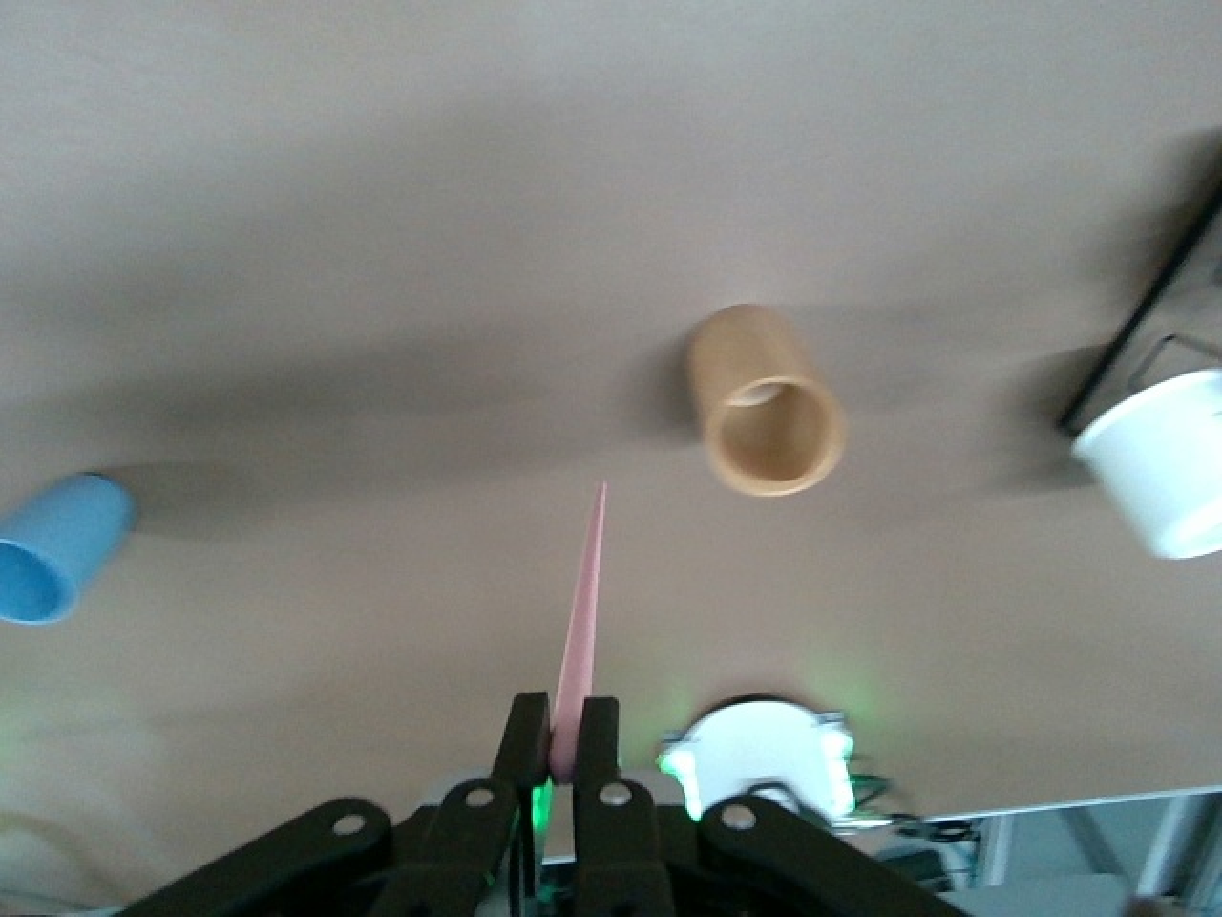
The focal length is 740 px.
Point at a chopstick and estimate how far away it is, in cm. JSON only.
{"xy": [583, 612], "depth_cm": 22.0}
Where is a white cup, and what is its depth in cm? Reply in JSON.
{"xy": [1165, 465], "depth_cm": 44.2}
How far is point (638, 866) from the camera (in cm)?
9.4
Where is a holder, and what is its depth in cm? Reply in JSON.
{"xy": [772, 404], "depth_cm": 53.6}
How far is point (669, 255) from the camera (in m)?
0.51
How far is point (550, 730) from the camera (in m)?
0.16
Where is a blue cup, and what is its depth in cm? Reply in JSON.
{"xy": [60, 549], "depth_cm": 51.4}
